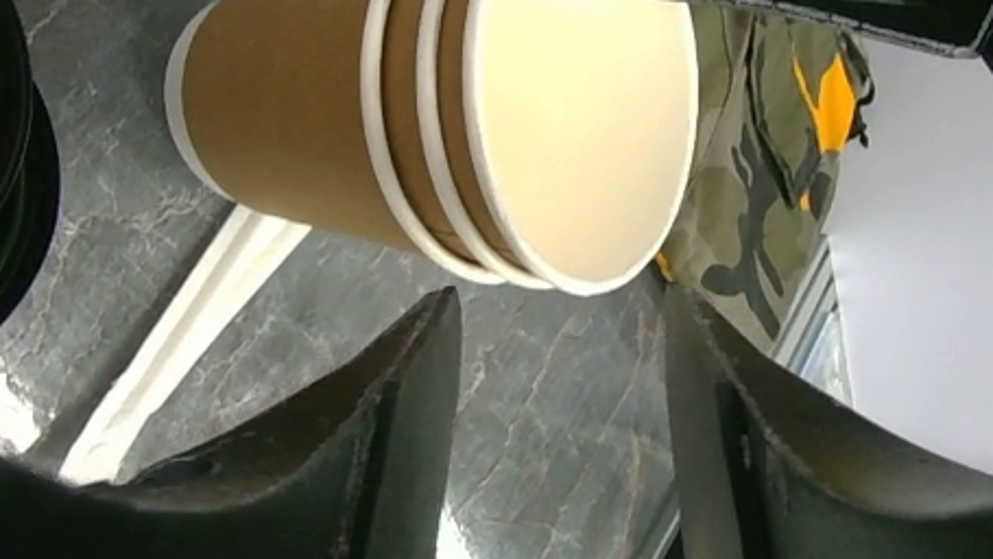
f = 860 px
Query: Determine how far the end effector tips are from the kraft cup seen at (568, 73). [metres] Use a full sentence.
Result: The distance separating the kraft cup seen at (568, 73) from the fingertips is 0.066 metres.
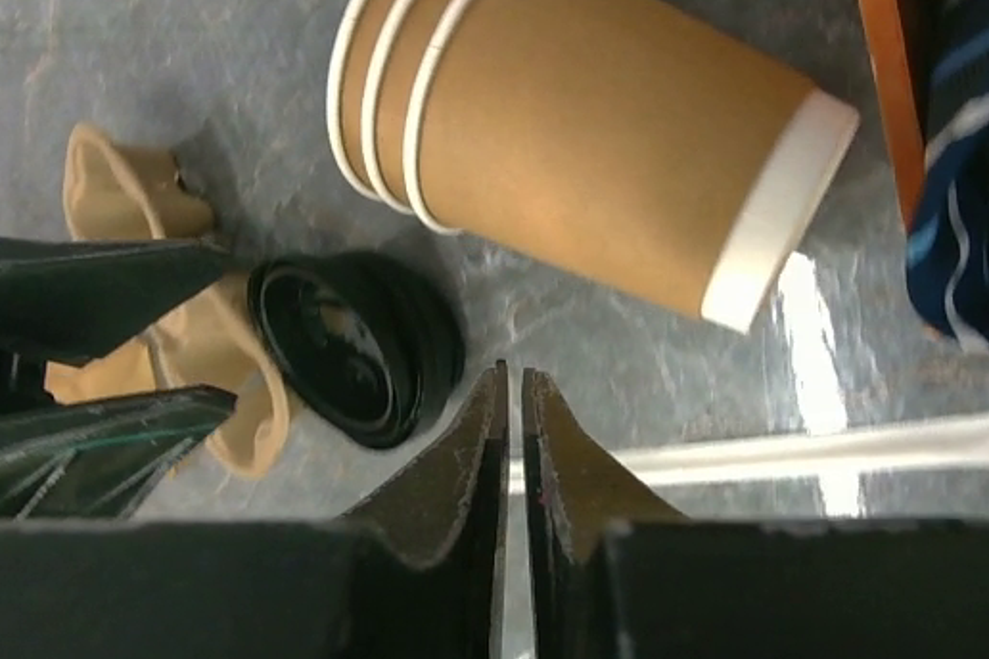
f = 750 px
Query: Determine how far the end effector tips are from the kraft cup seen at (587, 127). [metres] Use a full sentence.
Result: The distance separating the kraft cup seen at (587, 127) from the fingertips is 0.061 metres.
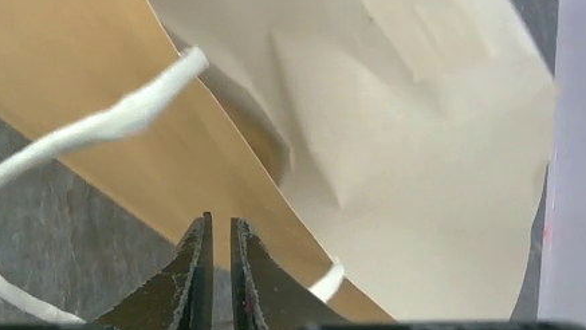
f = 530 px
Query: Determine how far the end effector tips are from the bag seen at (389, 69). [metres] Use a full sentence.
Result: The distance separating the bag seen at (389, 69) from the fingertips is 0.146 metres.
